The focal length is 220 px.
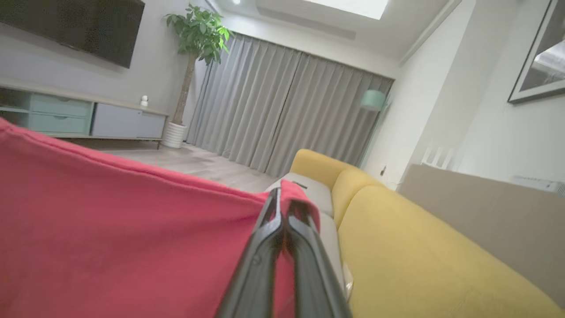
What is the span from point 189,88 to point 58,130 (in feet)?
6.518

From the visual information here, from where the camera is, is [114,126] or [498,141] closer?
[498,141]

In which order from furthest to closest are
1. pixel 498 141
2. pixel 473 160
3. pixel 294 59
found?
pixel 294 59
pixel 473 160
pixel 498 141

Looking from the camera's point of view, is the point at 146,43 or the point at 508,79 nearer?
the point at 508,79

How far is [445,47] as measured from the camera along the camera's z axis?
165.4 centimetres

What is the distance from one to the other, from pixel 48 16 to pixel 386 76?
12.506ft

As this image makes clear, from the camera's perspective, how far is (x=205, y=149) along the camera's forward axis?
3995mm

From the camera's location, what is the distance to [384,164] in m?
2.170

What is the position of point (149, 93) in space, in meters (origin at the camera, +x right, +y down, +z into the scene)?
(-1.791, -1.113, 2.887)

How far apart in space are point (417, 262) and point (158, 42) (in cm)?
346.5

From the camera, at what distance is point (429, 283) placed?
436 millimetres

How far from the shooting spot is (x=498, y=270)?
1.463 ft

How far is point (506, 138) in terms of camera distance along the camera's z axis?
1.093 m

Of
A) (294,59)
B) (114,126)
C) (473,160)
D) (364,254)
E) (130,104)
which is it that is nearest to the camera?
(364,254)

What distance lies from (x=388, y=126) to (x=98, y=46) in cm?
315.4

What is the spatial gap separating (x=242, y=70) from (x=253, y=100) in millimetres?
546

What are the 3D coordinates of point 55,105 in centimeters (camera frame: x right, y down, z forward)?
(-179.4, -55.8, 162.8)

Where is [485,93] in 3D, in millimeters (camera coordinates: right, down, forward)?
(1357, -556, 1397)

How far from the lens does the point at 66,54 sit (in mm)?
1843

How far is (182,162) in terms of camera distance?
2743mm

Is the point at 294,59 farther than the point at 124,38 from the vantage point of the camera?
Yes

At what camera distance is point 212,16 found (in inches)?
115.14

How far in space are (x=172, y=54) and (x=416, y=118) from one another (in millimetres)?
3148
